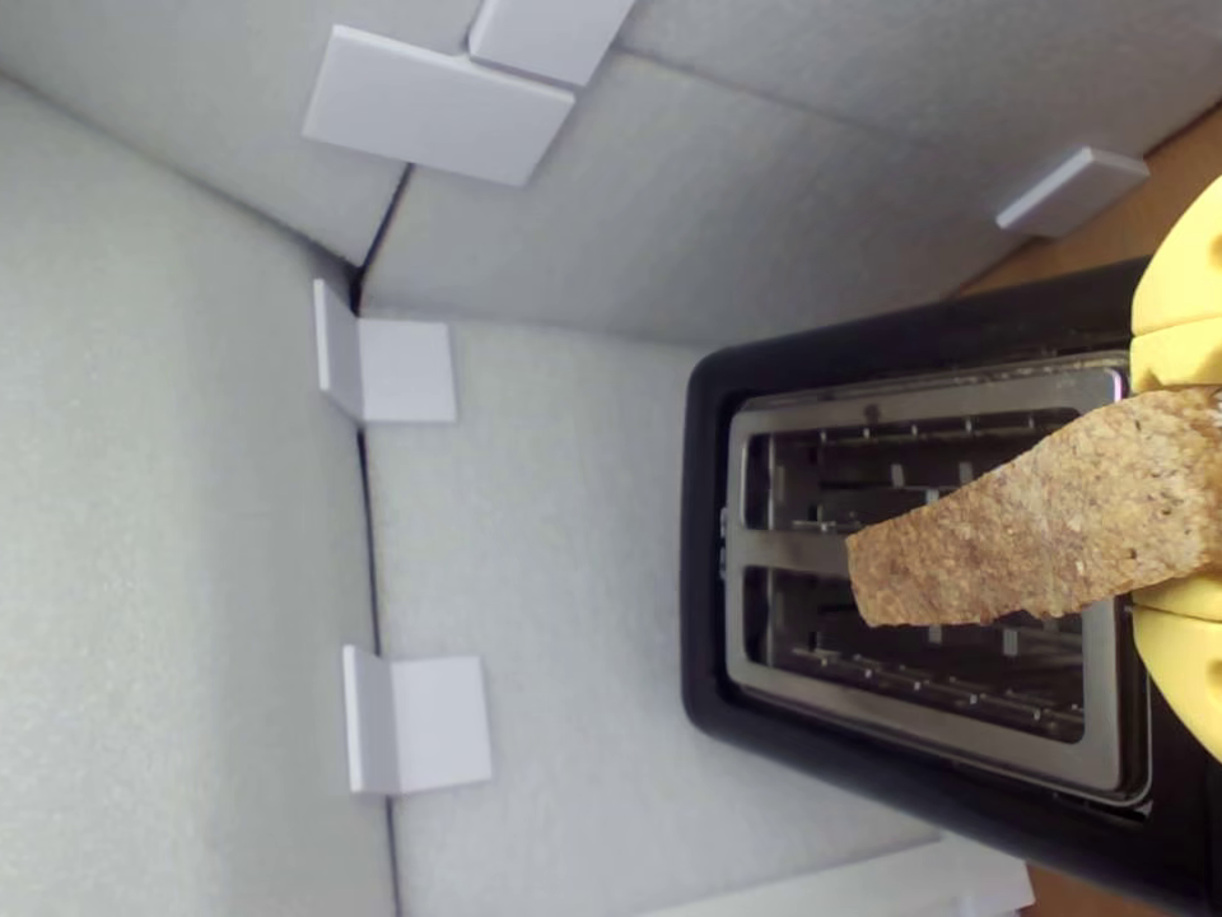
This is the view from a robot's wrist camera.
Before I go further, how long is the white block @ 407,103 in cm? 12.0 cm.
